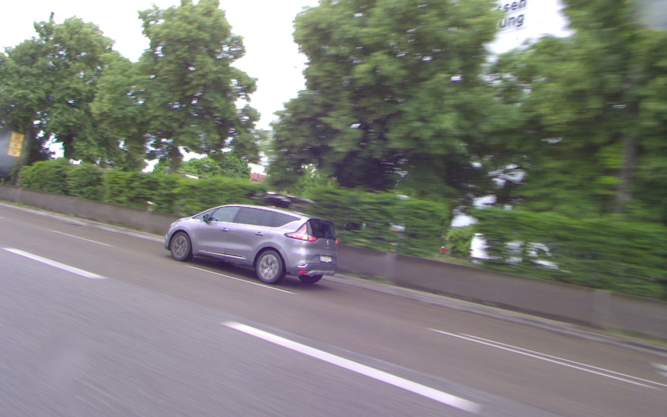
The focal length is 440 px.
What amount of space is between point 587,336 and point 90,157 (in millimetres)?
24650

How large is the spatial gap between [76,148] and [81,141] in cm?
87

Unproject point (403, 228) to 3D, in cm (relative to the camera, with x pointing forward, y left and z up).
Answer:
(1303, -203, -57)

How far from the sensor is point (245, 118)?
22.1m

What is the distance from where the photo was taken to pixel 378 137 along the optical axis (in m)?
15.3

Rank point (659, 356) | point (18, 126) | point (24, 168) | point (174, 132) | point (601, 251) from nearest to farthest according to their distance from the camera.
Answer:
point (659, 356) → point (601, 251) → point (174, 132) → point (24, 168) → point (18, 126)

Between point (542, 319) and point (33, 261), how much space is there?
10597 millimetres

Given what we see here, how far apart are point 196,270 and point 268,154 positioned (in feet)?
26.0

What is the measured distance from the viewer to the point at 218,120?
2209 centimetres

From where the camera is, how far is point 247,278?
10251 millimetres

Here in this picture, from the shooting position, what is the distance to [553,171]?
1290cm

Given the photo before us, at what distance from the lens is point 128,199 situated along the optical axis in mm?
18833

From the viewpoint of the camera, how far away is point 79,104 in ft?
80.6

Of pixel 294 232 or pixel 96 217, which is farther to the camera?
pixel 96 217

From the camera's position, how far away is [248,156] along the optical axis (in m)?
21.4

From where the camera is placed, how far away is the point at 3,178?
2694cm

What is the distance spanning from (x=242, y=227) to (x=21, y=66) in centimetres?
2243

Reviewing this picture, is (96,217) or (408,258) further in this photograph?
(96,217)

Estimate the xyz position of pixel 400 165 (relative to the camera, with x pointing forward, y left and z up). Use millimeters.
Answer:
(18226, -2717, 1691)

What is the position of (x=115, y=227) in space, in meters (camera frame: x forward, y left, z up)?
(17.86, 8.92, -0.73)

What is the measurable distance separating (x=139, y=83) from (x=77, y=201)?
5.78 meters

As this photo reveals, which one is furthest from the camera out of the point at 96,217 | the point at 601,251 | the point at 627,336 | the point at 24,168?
the point at 24,168

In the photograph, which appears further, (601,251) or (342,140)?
(342,140)
